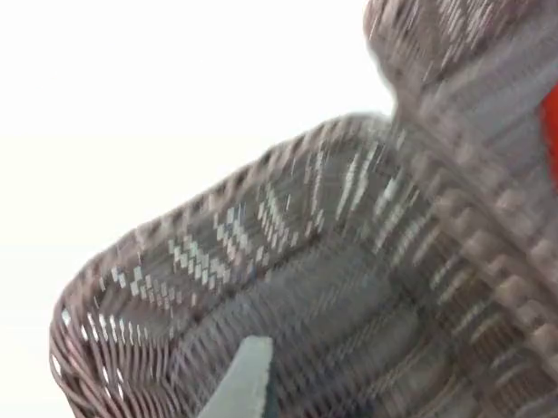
The depth of pixel (190, 275) is 26.9 cm.
The camera sees pixel (407, 129) at a depth of 25.5 cm.
Seen from the camera, pixel (144, 58) lies at a depth of 33.3 cm.
Relative to the camera, pixel (482, 119) sits at a depth of 31.0 cm.
Pixel (144, 58) and pixel (374, 313) are 19.9 cm apart.
A string stretched from pixel (482, 119) to pixel (190, 275) would measure 18.0 cm.
Seen from the camera, pixel (374, 313) lies at a depth of 28.3 cm.
